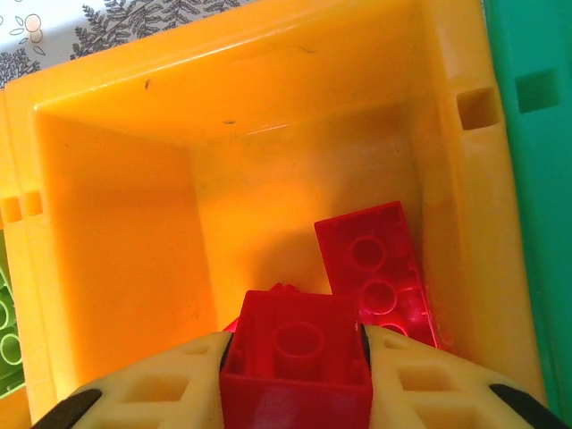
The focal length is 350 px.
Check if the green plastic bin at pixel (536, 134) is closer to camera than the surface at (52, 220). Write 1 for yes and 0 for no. 1
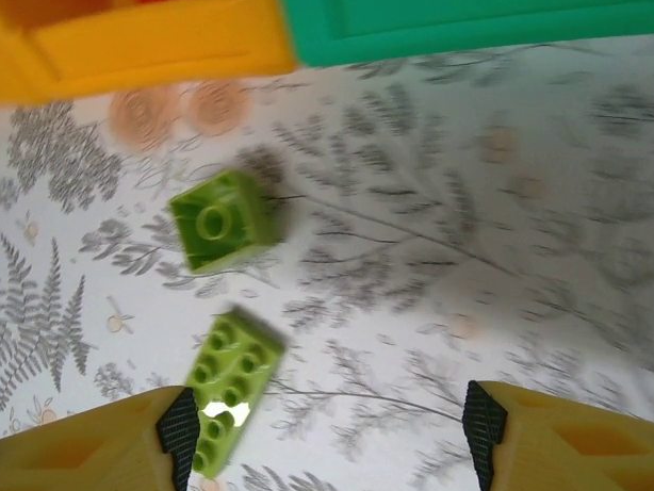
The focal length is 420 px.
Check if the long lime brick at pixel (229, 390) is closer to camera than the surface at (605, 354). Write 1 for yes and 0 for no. 0
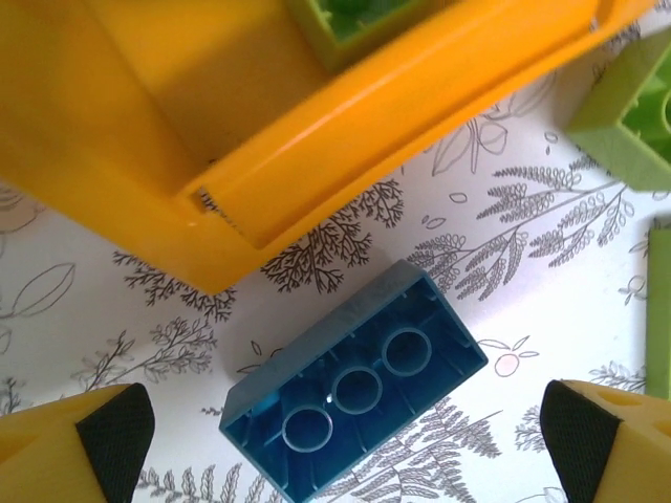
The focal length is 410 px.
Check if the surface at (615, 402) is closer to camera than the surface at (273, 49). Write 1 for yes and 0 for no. 1
